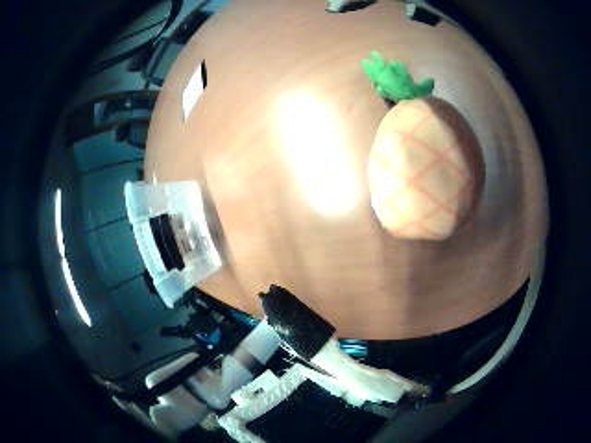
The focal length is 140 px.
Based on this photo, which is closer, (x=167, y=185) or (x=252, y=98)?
(x=252, y=98)

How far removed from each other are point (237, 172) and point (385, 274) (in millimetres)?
270

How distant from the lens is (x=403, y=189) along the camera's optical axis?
0.198 feet

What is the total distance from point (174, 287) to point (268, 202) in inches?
11.20

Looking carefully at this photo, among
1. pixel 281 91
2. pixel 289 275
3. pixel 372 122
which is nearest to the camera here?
pixel 372 122

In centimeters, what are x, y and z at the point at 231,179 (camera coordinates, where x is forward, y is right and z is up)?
(23.5, -11.1, 6.9)

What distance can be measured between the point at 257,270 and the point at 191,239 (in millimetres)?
185

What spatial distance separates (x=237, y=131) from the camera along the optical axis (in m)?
0.199

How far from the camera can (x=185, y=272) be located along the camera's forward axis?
256 millimetres

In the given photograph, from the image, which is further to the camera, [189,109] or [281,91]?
[189,109]

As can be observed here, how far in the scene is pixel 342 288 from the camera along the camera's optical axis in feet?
0.603

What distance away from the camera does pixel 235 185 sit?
0.764 ft

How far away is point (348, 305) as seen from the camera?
186mm

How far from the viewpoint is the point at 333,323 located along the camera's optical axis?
0.698ft

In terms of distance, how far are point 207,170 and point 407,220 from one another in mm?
343

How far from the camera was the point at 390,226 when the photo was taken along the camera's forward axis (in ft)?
0.269

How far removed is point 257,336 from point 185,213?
401 mm

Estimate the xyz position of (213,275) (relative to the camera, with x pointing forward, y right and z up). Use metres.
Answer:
(0.424, -0.280, -0.205)

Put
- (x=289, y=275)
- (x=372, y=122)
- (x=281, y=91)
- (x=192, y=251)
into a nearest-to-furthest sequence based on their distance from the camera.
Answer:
(x=372, y=122) < (x=281, y=91) < (x=289, y=275) < (x=192, y=251)

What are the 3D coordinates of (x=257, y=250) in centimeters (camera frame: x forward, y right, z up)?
(25.0, -6.6, -6.0)

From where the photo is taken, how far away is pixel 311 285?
0.692ft

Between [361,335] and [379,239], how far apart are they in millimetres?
200

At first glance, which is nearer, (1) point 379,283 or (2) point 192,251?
(1) point 379,283
